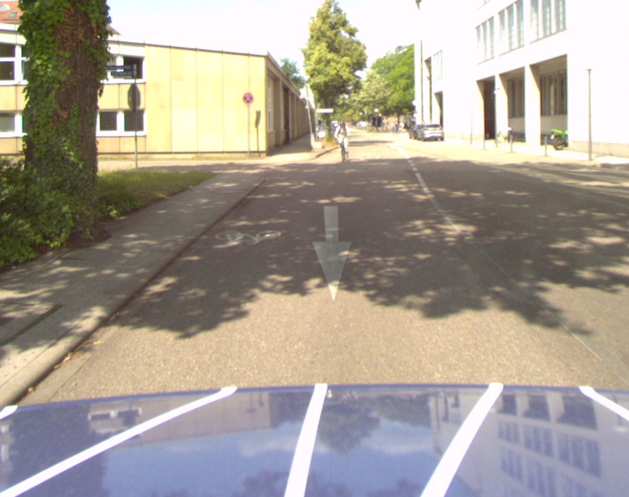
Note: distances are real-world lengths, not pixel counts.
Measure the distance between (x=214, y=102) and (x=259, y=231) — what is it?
55.9 ft

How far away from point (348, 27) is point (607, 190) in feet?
96.4

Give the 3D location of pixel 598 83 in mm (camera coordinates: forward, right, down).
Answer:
(21204, 12272, -7052)

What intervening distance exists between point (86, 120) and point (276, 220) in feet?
12.0

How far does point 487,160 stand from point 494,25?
20.3 m

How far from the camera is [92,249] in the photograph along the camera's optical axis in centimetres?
644

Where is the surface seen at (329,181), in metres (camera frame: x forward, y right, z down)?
(14.78, 0.43, -1.95)

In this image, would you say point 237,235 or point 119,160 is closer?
point 237,235

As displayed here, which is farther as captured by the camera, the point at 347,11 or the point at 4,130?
the point at 347,11

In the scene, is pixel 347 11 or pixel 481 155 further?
pixel 347 11

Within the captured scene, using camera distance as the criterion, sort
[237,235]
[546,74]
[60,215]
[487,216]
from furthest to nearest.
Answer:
[546,74] > [487,216] > [237,235] > [60,215]

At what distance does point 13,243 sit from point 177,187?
23.4 feet

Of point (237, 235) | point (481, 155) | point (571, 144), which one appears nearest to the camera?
point (237, 235)

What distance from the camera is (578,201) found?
966 cm

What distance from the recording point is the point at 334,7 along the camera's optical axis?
3666cm

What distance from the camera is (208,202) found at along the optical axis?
36.2 ft

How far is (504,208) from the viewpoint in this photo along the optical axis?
9.16 metres

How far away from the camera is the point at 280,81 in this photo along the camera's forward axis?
100 feet

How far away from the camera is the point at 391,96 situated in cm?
7471

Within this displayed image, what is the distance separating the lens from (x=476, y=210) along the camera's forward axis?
29.4 ft

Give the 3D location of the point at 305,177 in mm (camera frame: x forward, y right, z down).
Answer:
(16080, -292, -2248)

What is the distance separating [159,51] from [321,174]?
11810 millimetres

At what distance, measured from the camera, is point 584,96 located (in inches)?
883
